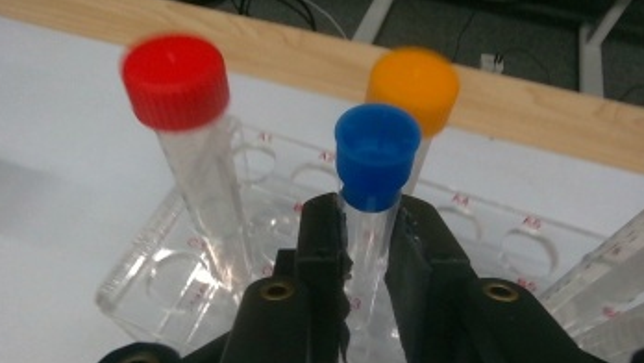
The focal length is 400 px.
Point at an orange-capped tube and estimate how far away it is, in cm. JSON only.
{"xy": [413, 78], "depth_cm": 9.1}
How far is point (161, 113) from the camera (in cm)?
8.1
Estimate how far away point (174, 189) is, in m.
0.125
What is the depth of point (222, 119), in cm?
9.0
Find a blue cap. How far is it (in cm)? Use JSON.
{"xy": [378, 132], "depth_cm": 6.3}
